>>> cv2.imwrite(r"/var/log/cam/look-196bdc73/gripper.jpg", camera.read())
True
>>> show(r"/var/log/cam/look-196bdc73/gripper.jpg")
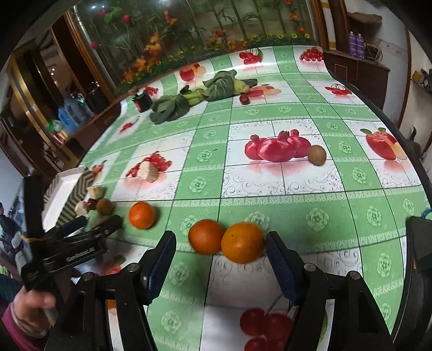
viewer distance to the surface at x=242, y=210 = 16.4 centimeters
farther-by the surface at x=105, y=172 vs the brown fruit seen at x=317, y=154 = 15.0 centimeters
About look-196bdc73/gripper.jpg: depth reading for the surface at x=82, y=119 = 111.3 centimeters
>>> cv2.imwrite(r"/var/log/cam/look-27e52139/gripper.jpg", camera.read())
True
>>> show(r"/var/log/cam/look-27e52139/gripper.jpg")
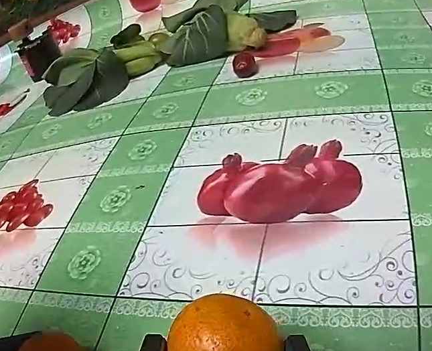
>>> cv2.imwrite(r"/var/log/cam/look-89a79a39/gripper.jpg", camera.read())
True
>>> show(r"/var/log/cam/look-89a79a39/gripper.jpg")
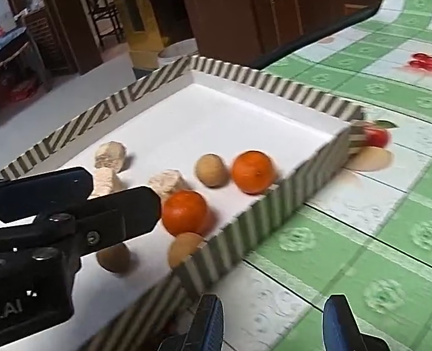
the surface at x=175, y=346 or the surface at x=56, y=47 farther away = The surface at x=56, y=47
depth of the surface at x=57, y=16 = 322.5 centimeters
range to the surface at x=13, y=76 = 345.9 centimeters
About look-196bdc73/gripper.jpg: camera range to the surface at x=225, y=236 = 12.3 centimeters
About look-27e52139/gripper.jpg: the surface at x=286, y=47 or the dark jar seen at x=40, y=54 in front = The surface at x=286, y=47
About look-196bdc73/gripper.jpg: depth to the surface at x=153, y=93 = 51.4 centimeters
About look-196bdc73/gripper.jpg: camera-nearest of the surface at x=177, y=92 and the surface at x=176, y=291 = The surface at x=176, y=291
